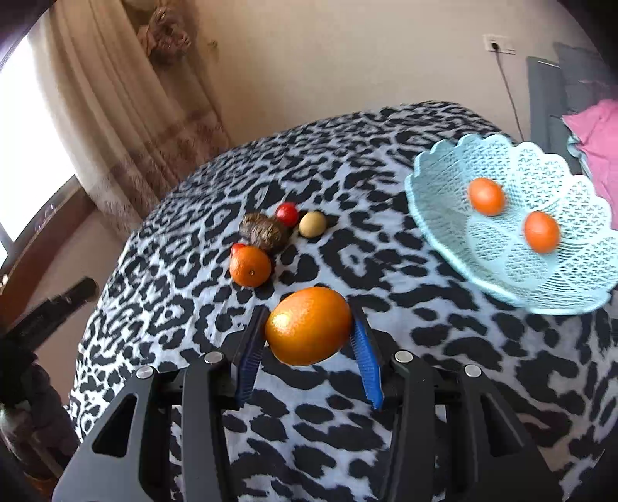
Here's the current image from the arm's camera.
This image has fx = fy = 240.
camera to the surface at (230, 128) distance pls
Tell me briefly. From the viewpoint of this photo, the surface at (230, 128) is 120.3 cm away.
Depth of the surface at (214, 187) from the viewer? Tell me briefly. Measured from the camera, the surface at (214, 187) is 44.6 cm away.
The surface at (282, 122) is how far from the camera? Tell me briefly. Seen from the camera, the surface at (282, 122) lies at a depth of 114.5 cm.
